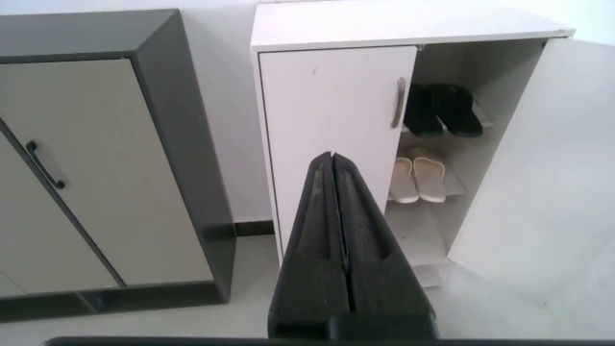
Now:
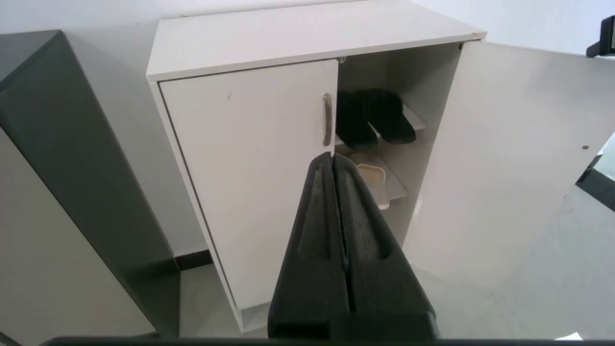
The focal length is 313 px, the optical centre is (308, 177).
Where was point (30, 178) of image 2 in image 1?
[146, 125]
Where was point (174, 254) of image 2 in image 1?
[234, 220]
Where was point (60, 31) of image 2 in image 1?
[177, 9]
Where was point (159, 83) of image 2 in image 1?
[259, 54]
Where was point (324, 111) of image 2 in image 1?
[396, 95]
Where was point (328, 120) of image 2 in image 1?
[398, 104]
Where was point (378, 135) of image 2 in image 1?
[444, 127]
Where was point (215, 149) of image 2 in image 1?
[295, 119]
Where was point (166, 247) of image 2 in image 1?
[229, 213]
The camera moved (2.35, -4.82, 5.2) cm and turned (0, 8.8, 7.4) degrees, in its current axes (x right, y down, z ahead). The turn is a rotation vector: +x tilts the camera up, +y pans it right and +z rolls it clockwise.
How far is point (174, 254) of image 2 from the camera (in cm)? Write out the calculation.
Same point in image 1: (234, 220)
Lens distortion: small
Without the rotation = (234, 220) rotated by (0, -8.8, -7.4) degrees = (188, 235)
Shift in y = 235 - 254 = -19 px
Pixels from centre = 235 - 177 = 58 px
Depth = (focal length × move down - pixels from centre × move ahead) / shift = (313 × (-4.82) - 58 × 5.2) / (-19) = (-1508.66 - 301.6) / (-19) = -1810.26 / (-19) = 95.3 cm
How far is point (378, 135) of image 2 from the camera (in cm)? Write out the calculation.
Same point in image 1: (444, 127)
Lens distortion: small
Without the rotation = (444, 127) rotated by (0, -8.8, -7.4) degrees = (383, 116)
Shift in y = 116 - 135 = -19 px
Pixels from centre = 116 - 177 = -61 px
Depth = (focal length × move down - pixels from centre × move ahead) / shift = (313 × (-4.82) - (-61) × 5.2) / (-19) = (-1508.66 - (-317.2)) / (-19) = -1191.46 / (-19) = 62.7 cm
